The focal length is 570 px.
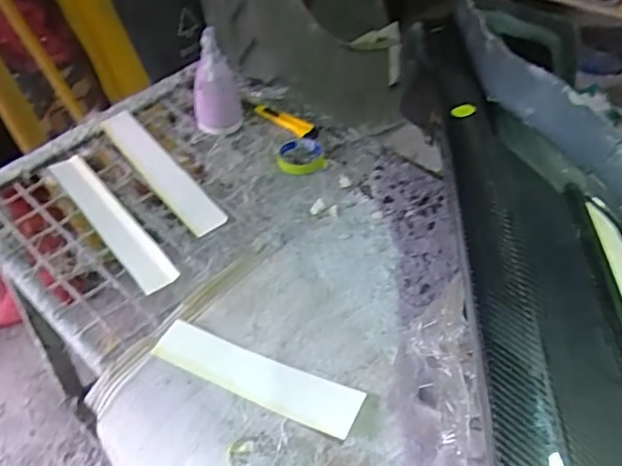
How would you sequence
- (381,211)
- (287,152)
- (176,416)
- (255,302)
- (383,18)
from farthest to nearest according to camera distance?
(383,18) → (287,152) → (381,211) → (255,302) → (176,416)

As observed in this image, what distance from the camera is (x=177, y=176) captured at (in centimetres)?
102.4

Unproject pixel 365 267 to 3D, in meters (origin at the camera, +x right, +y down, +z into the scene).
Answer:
(0.083, 0.051, 0.865)

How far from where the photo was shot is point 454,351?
56.3 cm

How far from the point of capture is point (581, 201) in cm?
55.9

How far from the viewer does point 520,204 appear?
51.8 cm

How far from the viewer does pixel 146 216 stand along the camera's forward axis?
97.2 centimetres

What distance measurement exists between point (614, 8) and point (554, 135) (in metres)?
1.846

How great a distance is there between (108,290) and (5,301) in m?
1.111

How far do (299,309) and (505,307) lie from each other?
1.385 ft

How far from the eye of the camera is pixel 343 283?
2.760ft

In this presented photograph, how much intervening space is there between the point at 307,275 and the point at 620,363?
480mm

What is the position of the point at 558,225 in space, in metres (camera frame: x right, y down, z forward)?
(0.225, -0.006, 0.521)

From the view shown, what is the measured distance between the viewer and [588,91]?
7.422ft

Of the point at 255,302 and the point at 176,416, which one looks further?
the point at 255,302

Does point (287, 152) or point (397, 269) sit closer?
point (397, 269)

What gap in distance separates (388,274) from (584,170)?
1.112ft

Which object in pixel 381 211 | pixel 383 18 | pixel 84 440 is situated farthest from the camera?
pixel 383 18

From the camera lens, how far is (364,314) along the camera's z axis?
31.81 inches

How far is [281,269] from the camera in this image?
0.856 meters

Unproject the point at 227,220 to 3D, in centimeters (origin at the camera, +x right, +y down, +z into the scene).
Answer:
(-13.8, -2.1, 94.9)

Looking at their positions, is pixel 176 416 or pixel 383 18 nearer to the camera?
pixel 176 416

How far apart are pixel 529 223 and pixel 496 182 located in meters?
0.048
